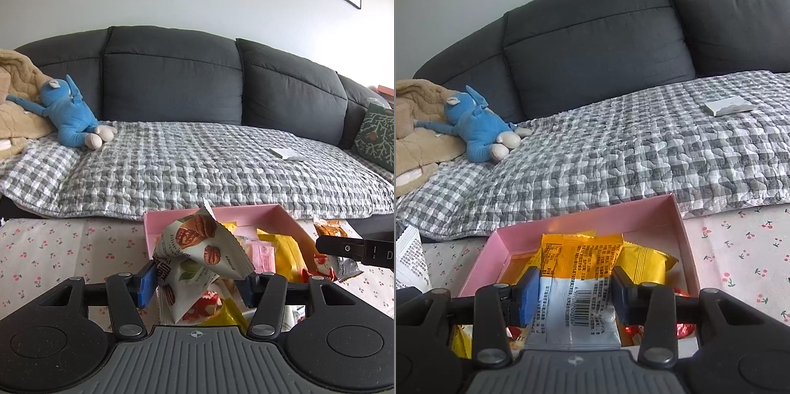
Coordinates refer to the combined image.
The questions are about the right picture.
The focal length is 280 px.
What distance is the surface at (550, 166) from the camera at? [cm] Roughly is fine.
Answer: Maybe 48cm.
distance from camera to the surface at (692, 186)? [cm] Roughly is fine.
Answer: Somewhere near 35cm.
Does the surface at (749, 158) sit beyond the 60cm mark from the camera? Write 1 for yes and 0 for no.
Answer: 0
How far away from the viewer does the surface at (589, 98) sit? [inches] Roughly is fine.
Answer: 32in, roughly.
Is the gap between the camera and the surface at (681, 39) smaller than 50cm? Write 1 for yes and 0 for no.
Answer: 0
